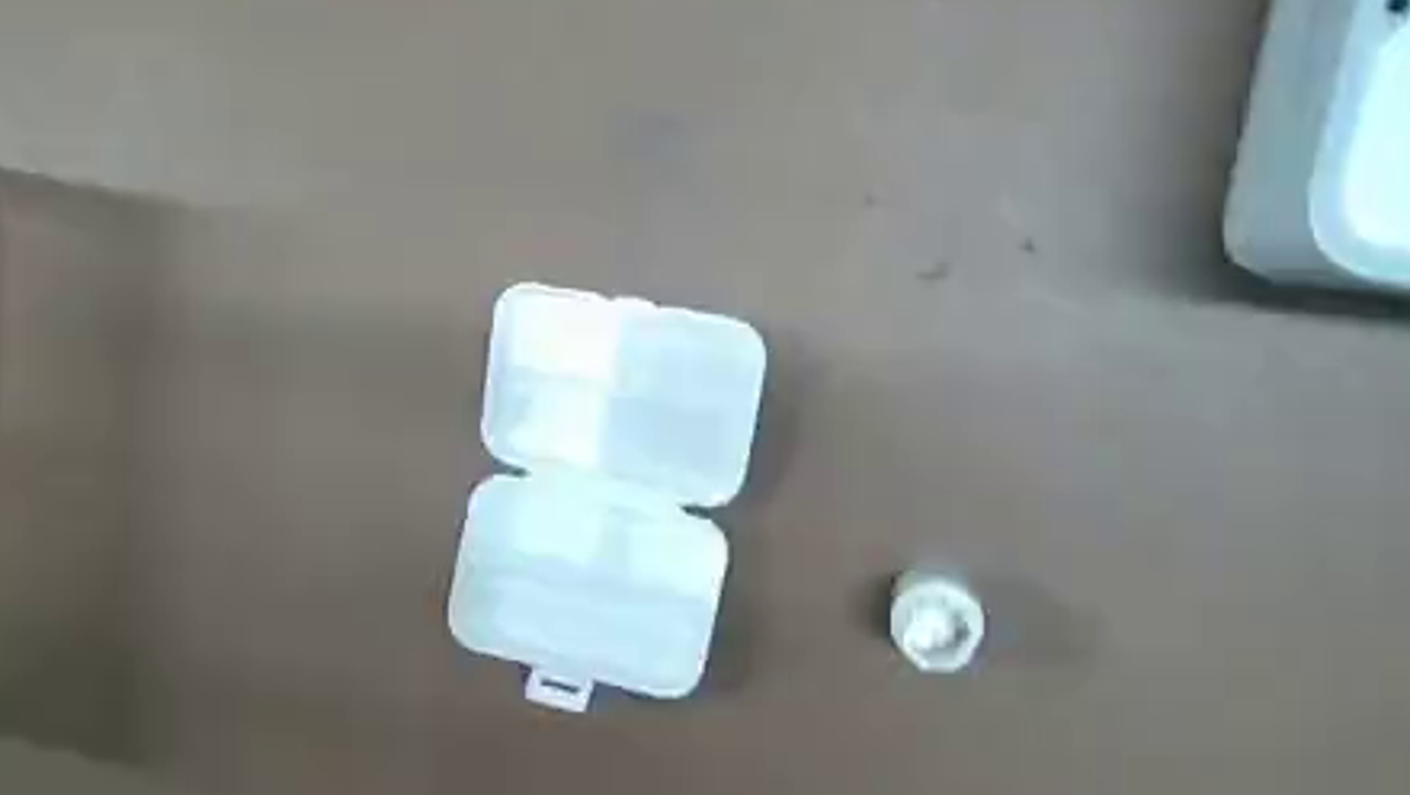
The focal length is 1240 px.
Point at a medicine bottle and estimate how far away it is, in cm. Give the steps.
Position in the image: (934, 617)
Edges: (935, 572), (935, 674)
Apparent size = 674 - 572 = 102 px
True size ≈ 3.8 cm
Depth = focal length * true size / apparent size = 1240 * 3.8 / 102 = 46.2 cm
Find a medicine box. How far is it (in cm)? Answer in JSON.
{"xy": [607, 524], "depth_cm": 50.8}
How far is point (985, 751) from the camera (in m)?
0.502
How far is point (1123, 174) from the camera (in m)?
0.450
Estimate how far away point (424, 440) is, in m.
0.535
